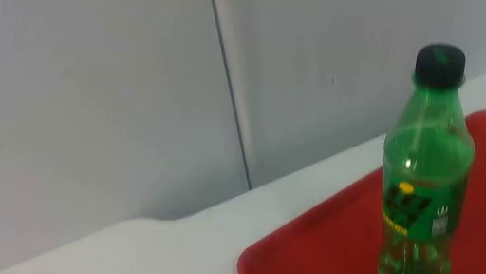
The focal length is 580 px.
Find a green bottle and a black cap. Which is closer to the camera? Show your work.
Green bottle: pixel (429, 148), depth ≈ 38.8 cm
Black cap: pixel (439, 63), depth ≈ 35.2 cm
Comparison: 35.2 < 38.8
Answer: black cap
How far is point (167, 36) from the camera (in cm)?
48.9
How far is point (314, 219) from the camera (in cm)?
57.4
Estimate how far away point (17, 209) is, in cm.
52.4
